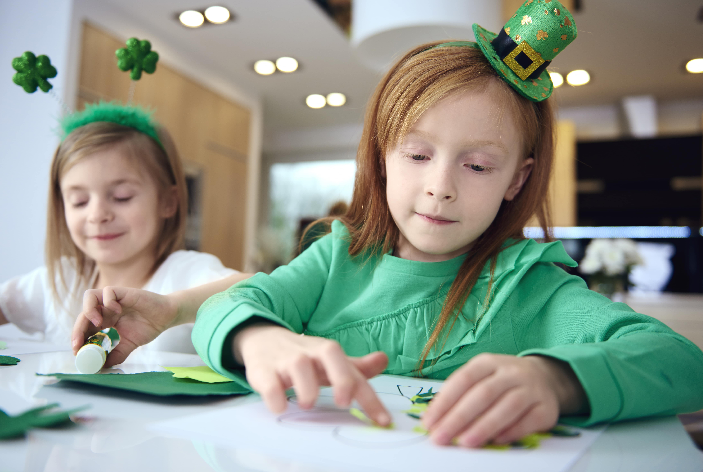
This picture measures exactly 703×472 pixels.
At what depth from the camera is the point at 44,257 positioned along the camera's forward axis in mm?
1594

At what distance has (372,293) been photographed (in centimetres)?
70

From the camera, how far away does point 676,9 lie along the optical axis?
9.13 ft

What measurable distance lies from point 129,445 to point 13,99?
278 cm

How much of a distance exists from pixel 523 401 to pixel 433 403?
0.20 ft

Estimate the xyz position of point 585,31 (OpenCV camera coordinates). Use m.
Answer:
(1.08, -0.95, 2.39)

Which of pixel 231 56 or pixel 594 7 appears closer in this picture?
pixel 594 7

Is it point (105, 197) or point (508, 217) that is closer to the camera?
point (508, 217)

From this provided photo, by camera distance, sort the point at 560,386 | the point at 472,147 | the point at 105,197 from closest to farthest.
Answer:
the point at 560,386
the point at 472,147
the point at 105,197

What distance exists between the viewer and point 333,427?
37 cm

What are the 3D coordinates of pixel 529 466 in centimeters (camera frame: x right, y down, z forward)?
(11, 14, 31)

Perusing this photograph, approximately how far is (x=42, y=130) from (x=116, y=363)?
2302 mm

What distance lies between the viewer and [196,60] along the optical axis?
3598 millimetres

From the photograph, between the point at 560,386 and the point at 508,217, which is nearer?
the point at 560,386

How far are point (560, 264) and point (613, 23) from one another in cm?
253

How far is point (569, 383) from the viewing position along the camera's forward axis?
0.40 m

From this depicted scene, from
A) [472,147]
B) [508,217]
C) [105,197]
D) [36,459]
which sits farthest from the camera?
[105,197]

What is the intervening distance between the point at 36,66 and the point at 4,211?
1.90 metres

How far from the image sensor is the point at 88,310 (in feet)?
1.95

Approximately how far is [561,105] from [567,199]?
2.85 ft

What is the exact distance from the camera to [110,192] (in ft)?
3.44

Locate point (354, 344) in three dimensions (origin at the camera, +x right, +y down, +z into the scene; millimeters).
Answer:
(4, 141, 674)

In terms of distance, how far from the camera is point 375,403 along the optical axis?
363 mm
